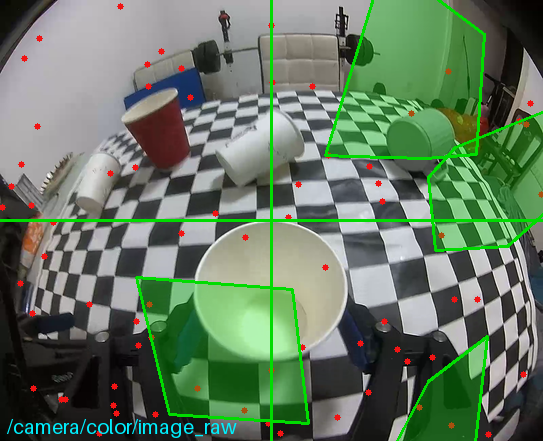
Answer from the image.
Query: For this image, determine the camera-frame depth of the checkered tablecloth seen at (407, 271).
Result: Approx. 16.6 cm.
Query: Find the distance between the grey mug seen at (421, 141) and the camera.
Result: Approx. 19.2 cm.
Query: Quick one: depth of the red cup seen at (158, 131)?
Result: Approx. 21.8 cm.
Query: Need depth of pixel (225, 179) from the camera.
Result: Approx. 25.2 cm.
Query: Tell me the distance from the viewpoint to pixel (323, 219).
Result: Approx. 20.7 cm.
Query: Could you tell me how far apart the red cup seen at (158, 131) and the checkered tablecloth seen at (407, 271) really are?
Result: Approx. 32.5 cm.
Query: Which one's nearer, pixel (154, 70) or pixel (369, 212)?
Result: Pixel (369, 212).
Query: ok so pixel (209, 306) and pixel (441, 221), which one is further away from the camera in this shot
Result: Pixel (441, 221).
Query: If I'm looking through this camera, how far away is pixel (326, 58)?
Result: Approx. 72.6 cm.
